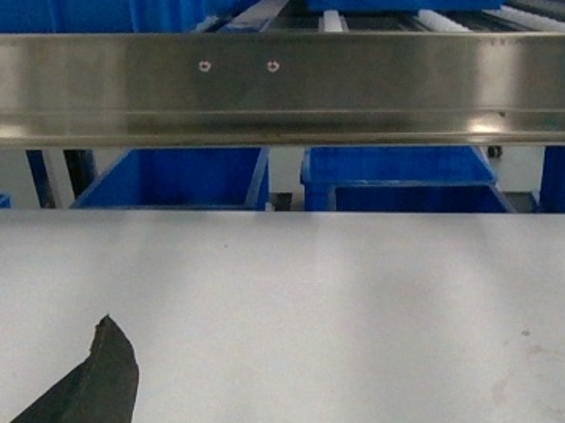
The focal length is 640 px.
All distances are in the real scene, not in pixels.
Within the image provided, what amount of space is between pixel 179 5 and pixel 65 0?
0.09 m

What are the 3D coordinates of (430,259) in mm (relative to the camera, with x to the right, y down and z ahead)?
(130, 43, 558)

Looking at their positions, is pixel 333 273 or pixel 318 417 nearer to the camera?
pixel 318 417

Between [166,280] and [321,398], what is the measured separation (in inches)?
7.43

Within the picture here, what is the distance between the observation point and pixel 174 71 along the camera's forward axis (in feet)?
1.76

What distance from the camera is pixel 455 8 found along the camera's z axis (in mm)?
973

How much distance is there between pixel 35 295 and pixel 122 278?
0.224 feet

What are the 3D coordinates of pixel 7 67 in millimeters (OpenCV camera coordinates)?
(-220, -116, 537)

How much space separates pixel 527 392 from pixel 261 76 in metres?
0.32

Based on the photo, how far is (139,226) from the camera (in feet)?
2.06

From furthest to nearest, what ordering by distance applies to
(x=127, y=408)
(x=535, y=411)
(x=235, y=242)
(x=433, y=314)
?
(x=235, y=242), (x=433, y=314), (x=535, y=411), (x=127, y=408)

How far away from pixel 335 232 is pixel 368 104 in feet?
0.41

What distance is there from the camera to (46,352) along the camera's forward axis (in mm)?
482

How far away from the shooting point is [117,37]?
526 mm

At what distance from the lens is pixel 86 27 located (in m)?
0.55

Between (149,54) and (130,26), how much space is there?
0.03 metres

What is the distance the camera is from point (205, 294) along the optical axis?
1.738 ft

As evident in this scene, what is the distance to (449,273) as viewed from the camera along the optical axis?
538 millimetres

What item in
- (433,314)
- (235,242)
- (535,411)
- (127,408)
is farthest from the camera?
(235,242)

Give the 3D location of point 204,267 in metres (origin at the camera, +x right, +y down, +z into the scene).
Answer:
(-0.067, 0.049, 0.564)

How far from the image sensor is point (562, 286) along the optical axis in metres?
0.52

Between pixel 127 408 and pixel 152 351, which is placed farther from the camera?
pixel 152 351

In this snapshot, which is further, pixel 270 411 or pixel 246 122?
pixel 246 122
